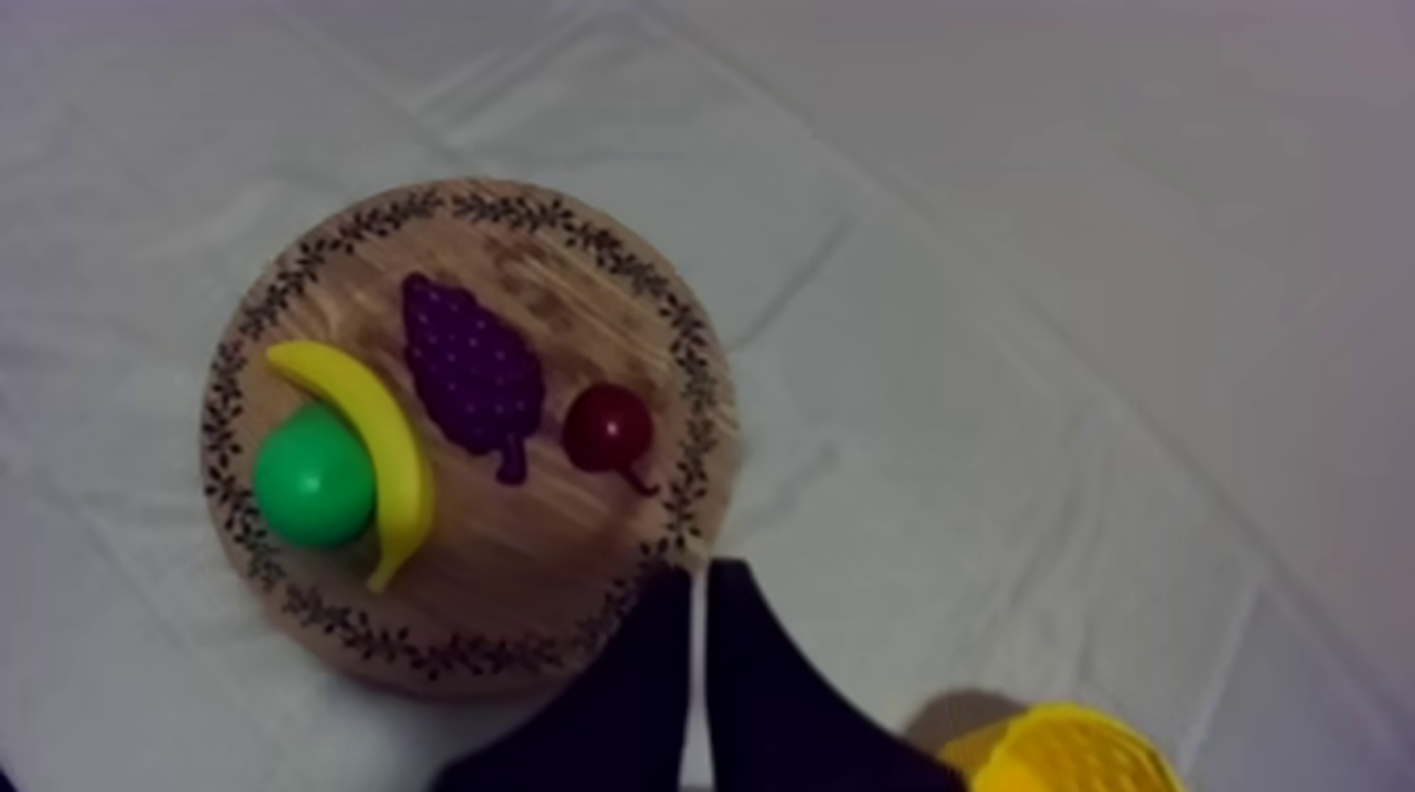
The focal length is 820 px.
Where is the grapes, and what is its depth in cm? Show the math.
Position in the image: (474, 367)
Edge pixels: (432, 420), (509, 325)
Span in the image = √((509 − 432)² + (420 − 325)²) = 122 px
Real span ≈ 6.5 cm
Depth = focal length × real span / span in the image = 820 × 6.5 / 122 = 43.7 cm
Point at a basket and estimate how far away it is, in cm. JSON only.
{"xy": [1062, 750], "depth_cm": 41.1}
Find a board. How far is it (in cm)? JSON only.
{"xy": [632, 317], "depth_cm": 48.2}
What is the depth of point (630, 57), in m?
0.557
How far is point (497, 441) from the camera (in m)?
0.408
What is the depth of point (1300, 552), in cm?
54.6
